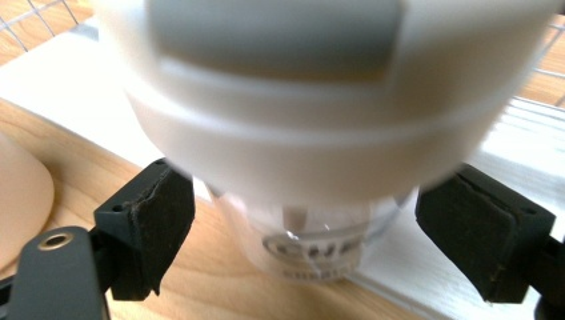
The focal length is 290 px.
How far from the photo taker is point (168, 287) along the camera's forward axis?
13.9 cm

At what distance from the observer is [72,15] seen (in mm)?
299

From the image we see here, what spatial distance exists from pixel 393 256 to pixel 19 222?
0.181 metres

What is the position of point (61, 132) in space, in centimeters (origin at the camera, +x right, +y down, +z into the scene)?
(-15.7, -1.9, 20.5)

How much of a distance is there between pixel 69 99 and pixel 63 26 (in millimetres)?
154

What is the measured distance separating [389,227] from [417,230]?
0.013 m

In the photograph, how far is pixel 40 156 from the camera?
0.633ft

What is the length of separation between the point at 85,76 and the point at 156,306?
18.0cm

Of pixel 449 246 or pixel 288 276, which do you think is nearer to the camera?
pixel 449 246

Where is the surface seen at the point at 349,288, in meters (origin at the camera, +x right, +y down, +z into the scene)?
(0.032, 0.060, 0.135)

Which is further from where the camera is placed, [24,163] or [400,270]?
[24,163]

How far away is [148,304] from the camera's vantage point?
134 millimetres

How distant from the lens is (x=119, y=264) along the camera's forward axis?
0.223ft

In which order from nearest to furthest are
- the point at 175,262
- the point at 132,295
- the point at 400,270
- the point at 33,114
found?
1. the point at 132,295
2. the point at 400,270
3. the point at 175,262
4. the point at 33,114

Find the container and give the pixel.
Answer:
(313, 255)

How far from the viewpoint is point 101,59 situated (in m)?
0.231

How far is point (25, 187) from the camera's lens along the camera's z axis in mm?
147

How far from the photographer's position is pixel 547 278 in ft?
0.200
